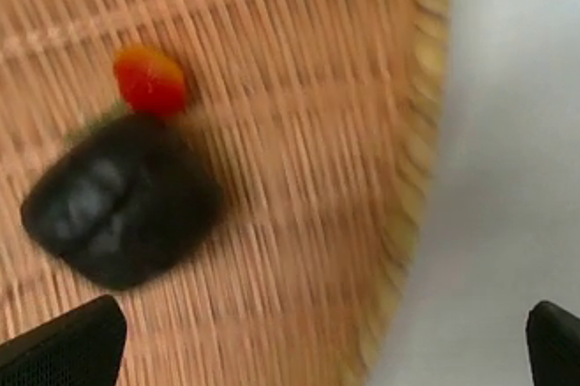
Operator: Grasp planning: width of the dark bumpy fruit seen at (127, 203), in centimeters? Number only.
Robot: 5.4
